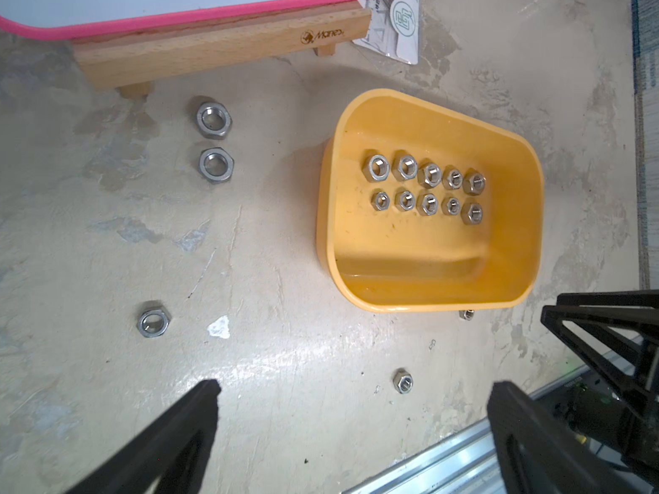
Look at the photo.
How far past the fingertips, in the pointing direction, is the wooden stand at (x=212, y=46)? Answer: approximately 14.1 cm
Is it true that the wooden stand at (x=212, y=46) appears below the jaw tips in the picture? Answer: no
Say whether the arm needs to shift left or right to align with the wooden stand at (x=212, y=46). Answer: left
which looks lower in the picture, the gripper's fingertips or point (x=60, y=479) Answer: point (x=60, y=479)
